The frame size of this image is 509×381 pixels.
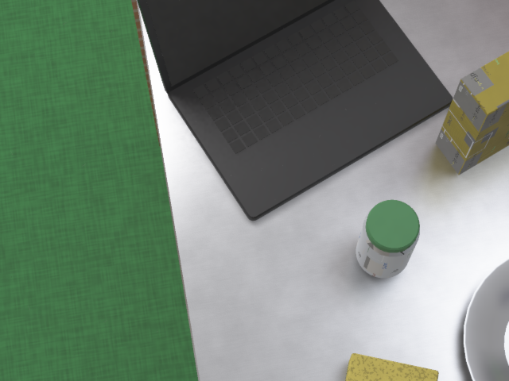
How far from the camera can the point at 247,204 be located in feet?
4.875

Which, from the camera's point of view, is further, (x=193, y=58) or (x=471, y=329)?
(x=193, y=58)

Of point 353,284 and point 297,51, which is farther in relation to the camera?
point 297,51

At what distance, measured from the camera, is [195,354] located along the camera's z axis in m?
1.429

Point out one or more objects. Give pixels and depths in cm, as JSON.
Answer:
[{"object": "laptop", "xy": [289, 87], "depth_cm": 154.5}]

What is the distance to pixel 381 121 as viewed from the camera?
1528 millimetres

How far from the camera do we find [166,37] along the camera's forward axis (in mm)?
1457

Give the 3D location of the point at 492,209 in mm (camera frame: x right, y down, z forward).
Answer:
(314, 26, 1498)

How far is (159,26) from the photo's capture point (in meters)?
1.434

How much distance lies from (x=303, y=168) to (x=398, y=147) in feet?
0.440

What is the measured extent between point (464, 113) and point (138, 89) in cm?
114.8

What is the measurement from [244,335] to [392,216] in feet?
0.804

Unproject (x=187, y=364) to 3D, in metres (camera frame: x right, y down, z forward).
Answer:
(-0.131, 0.340, 2.208)

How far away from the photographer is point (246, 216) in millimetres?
1488

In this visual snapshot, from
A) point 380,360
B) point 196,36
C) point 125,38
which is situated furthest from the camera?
point 125,38

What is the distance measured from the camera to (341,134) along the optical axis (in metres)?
1.521

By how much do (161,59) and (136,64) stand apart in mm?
965

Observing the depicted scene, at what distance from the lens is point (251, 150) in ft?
4.963
